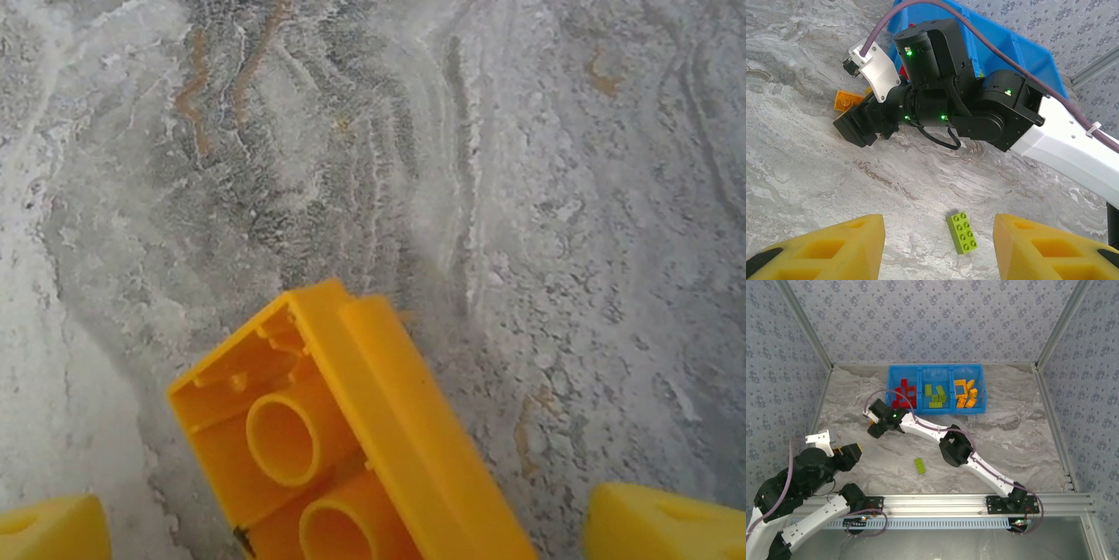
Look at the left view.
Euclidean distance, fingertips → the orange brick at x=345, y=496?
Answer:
15 mm
